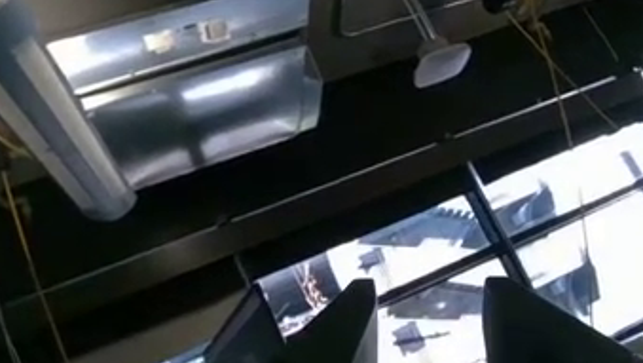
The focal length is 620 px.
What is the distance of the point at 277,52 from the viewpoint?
277.2 centimetres

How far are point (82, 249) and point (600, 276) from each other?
10.197ft

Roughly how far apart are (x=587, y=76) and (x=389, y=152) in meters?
1.519

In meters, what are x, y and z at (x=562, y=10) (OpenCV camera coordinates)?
(1.690, -1.198, 4.159)

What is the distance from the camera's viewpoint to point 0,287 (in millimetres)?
3453

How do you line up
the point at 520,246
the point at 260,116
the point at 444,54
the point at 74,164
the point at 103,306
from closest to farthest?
1. the point at 74,164
2. the point at 444,54
3. the point at 260,116
4. the point at 103,306
5. the point at 520,246

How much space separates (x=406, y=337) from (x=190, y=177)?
1554 millimetres

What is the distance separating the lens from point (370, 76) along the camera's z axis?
3.910 m

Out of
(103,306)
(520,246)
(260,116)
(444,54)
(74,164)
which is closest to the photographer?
(74,164)

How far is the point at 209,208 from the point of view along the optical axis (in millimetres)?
3604

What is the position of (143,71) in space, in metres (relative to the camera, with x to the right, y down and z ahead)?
(-0.712, -0.444, 2.563)

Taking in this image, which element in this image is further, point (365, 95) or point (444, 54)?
point (365, 95)

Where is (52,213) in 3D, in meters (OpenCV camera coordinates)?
(-1.488, 0.181, 3.560)

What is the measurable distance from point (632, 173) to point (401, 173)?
164.5cm

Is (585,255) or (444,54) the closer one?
(444,54)

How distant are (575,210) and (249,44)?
7.986 feet

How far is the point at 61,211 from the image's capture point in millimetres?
3568

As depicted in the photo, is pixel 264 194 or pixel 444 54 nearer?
pixel 444 54

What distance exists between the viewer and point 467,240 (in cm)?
374.1

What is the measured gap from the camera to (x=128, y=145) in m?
2.987

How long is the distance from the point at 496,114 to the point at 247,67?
5.938ft

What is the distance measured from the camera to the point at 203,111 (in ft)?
9.731

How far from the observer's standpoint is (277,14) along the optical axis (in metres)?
2.557
